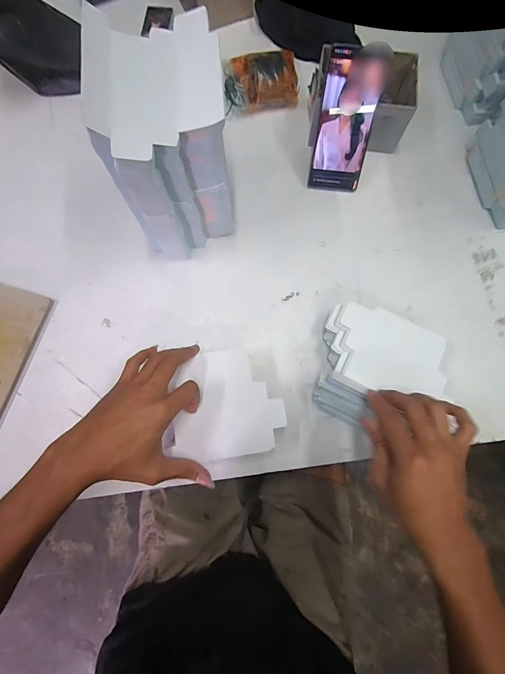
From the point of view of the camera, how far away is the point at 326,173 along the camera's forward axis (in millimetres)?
476

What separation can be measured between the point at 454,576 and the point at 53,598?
1230 millimetres

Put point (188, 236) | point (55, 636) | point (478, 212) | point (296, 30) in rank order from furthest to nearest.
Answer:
point (55, 636) > point (296, 30) > point (478, 212) > point (188, 236)

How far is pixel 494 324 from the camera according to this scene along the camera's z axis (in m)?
0.443

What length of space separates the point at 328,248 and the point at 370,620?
1121 mm

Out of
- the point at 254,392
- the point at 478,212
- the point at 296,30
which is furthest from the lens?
the point at 296,30

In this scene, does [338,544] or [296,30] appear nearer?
[338,544]

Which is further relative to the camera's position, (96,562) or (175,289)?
(96,562)

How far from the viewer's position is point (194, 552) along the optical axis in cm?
43.8

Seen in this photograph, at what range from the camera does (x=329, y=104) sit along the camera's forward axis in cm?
42.7

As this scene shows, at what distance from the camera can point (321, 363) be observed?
43.2 centimetres

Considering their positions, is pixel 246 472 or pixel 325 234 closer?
pixel 246 472

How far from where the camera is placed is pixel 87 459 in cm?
28.9

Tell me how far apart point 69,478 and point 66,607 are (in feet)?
3.531

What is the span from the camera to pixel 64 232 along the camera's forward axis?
1.588ft

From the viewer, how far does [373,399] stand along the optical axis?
1.103 feet

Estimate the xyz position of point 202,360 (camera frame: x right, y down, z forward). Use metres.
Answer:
(-0.062, 0.029, 0.386)

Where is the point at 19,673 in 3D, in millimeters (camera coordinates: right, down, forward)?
(-705, 1016, 949)

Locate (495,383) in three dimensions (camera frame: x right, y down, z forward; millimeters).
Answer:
(330, 64, 427)

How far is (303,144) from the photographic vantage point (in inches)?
20.27

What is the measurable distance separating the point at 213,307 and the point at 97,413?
20.6 cm

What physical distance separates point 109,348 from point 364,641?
3.847ft

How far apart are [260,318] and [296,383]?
103 mm
